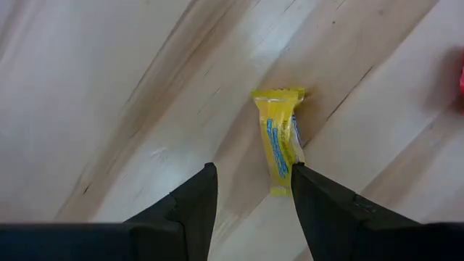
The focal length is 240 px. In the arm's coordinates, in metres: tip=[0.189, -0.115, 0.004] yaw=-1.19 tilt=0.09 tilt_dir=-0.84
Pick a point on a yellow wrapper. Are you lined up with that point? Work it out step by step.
Yellow wrapper: pixel (276, 102)
Where the gripper would land: (249, 157)
Error right in the image ≈ 0.010 m
Error up in the image ≈ 0.031 m
Image right, in the arm's axes = (cos(yaw), sin(yaw)) = (cos(-1.19), sin(-1.19)) = (0.372, -0.928)
Image up, in the arm's axes = (-sin(yaw), cos(yaw)) = (0.928, 0.372)
Move = error right × image right + error up × image up = 0.010 × (0.372, -0.928) + 0.031 × (0.928, 0.372) = (0.032, 0.002) m
New position = tip + move = (0.189, -0.115) + (0.032, 0.002) = (0.221, -0.113) m
Distance to move = √(0.032² + 0.002²) = 0.032 m
Lined up (within 0.02 m)? 0.032 ≥ 0.02, so no
